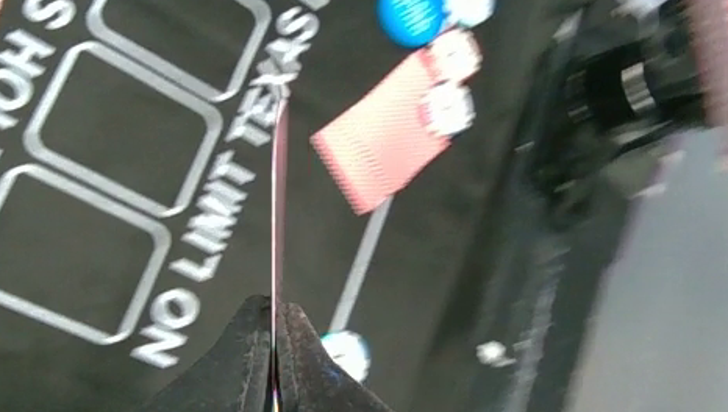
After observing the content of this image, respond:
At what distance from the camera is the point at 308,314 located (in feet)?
1.39

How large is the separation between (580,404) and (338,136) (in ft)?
0.95

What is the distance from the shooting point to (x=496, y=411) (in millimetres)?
498

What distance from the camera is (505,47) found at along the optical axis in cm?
53.4

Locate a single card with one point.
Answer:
(277, 211)

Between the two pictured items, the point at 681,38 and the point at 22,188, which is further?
the point at 681,38

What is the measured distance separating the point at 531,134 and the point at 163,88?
0.951 feet

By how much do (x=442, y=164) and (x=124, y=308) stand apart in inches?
9.64

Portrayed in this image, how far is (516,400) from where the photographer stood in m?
0.51

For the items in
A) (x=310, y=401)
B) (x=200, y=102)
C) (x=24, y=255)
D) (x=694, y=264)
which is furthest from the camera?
(x=694, y=264)

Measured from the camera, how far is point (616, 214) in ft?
1.92

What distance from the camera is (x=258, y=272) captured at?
0.41 meters

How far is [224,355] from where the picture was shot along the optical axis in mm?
106

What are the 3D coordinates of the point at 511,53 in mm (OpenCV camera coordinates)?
(111, -116, 537)

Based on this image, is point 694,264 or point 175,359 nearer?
point 175,359

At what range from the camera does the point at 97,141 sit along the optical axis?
0.36 meters

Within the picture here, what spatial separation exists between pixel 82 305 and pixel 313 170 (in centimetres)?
16.6

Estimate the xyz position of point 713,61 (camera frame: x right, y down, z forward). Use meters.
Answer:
(0.091, -0.038, 0.191)
